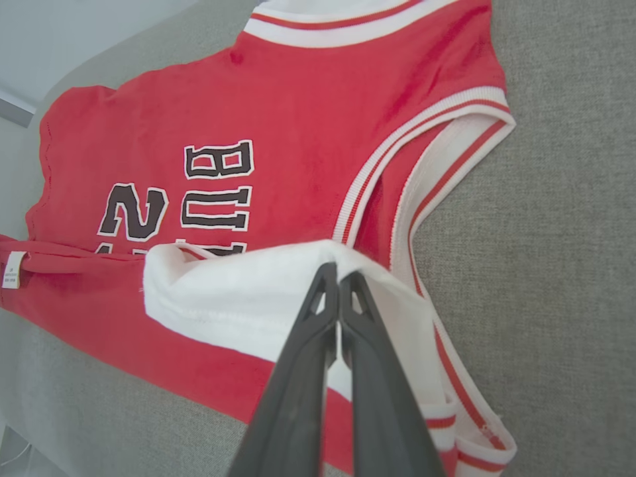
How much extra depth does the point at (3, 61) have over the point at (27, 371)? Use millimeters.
435 mm

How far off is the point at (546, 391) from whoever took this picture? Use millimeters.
105 mm

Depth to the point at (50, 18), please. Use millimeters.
600 mm

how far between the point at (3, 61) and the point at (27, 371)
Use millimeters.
801 mm

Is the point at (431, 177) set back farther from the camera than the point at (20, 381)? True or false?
false

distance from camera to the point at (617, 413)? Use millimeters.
94 mm

